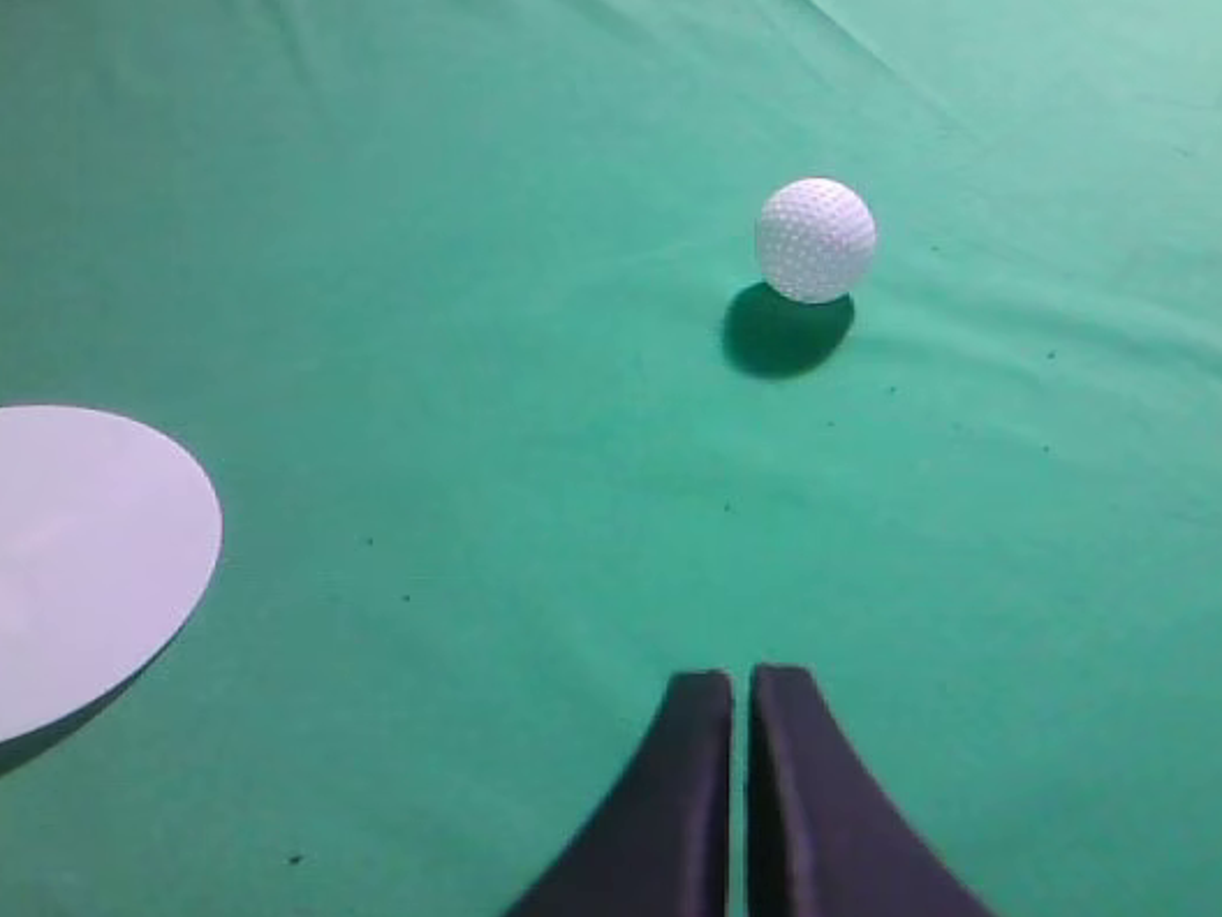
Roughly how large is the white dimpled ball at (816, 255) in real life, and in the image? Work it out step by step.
True size ≈ 3.9 cm
Endpoints: (816, 179), (816, 302)
Size in the image = 302 − 179 = 123 px
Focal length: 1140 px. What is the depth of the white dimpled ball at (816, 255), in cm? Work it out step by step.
Distance from the camera = focal length × true size ÷ size in the image = 1140 × 3.9 ÷ 123 = 36.1 cm
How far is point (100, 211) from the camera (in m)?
0.432
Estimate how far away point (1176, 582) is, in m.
0.305
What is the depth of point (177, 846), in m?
0.262
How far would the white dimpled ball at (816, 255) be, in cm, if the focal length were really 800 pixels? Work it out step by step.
Distance from the camera = focal length × true size ÷ size in the image = 800 × 3.9 ÷ 123 = 25.4 cm
